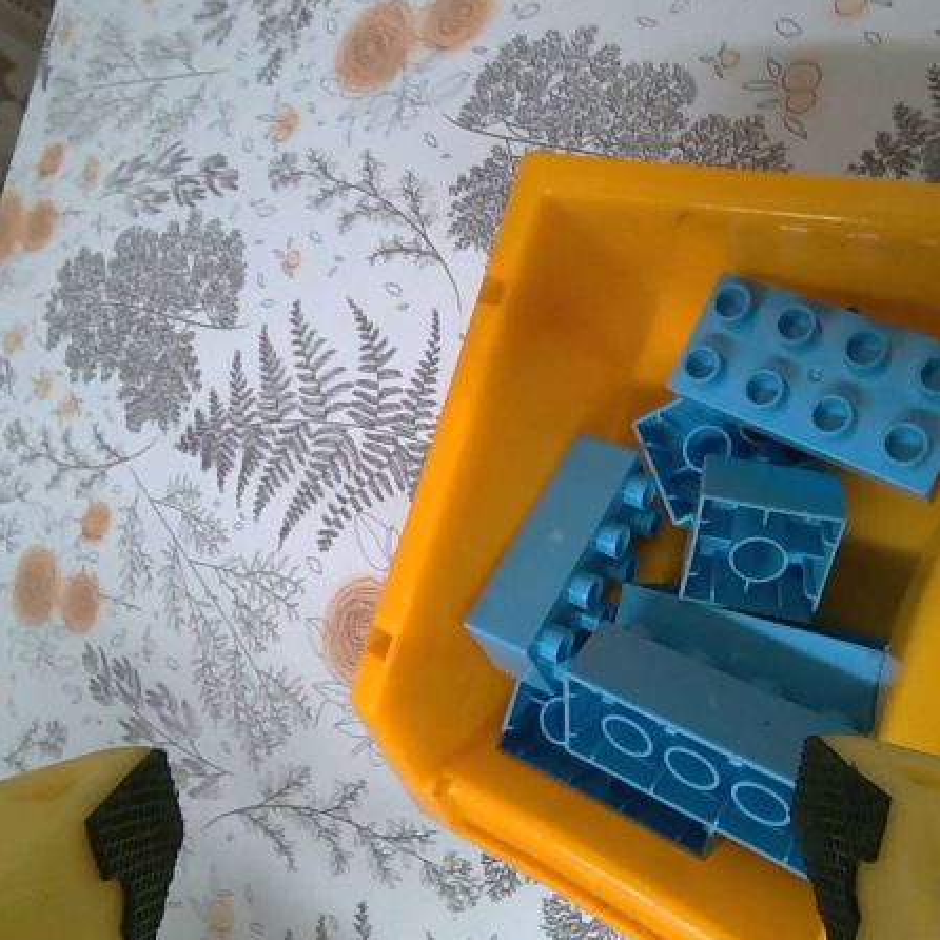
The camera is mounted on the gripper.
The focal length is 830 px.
what's the in-plane offset to the orange bin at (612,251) from the tool tip's line
Roughly is fine. Translate 0.03 metres to the right and 0.03 metres up.
alignment move for the small blue brick at (860,393)? Roughly is fine. Jog 0.08 metres to the right and 0.01 metres up.
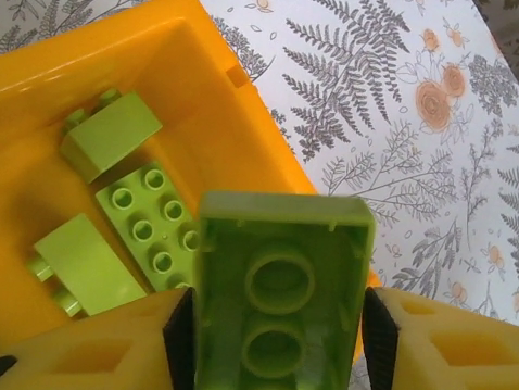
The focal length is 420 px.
what's the in-plane offset to the green brick at (282,261) from the tool tip's line
Roughly is fine. Translate 0.00 metres to the right and 0.02 metres up.
